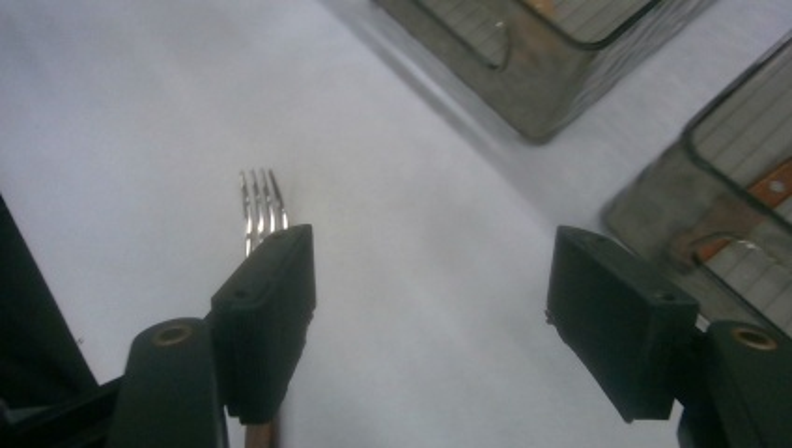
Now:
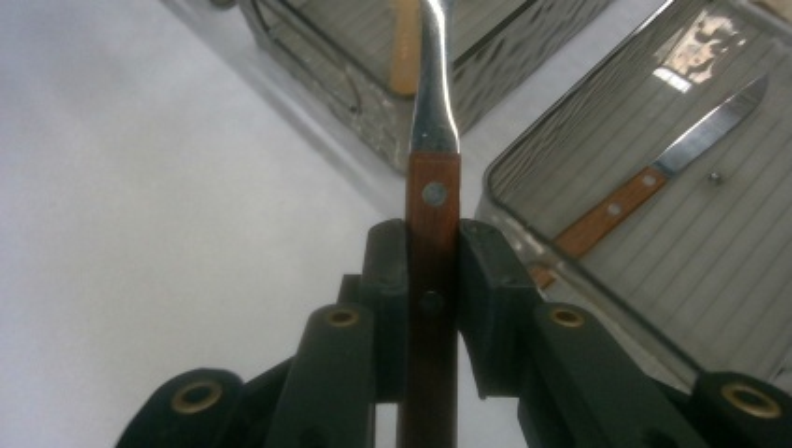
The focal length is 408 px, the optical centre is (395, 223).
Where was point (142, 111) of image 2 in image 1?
[253, 65]
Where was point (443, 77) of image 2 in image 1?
moved
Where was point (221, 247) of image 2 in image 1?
[339, 206]
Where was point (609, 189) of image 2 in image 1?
[762, 166]
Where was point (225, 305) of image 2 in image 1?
[345, 266]
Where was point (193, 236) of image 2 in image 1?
[309, 193]
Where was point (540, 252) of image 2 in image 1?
[746, 219]
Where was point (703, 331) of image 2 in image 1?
out of view
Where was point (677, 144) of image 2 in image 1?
out of view
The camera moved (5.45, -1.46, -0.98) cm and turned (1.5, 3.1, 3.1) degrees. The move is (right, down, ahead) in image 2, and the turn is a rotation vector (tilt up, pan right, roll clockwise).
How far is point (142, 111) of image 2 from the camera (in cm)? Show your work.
In image 1: (253, 65)
Lens distortion: small
Corrected for the turn = (253, 65) rotated by (-1.5, -3.1, -3.1) degrees = (221, 83)
Parallax in x = 221 − 142 = 79 px
Pixels from centre = 221 − 395 = -174 px
Depth = (focal length × move right − pixels from centre × move ahead) ÷ parallax = (408 × 5.45 − (-174) × (-0.98)) ÷ 79 = (2223.6 − 170.52) ÷ 79 = 2053.08 ÷ 79 = 26.0 cm
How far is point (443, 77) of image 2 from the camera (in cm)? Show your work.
In image 1: it moved, so can't triangulate
Depth ≈ 8.6 cm
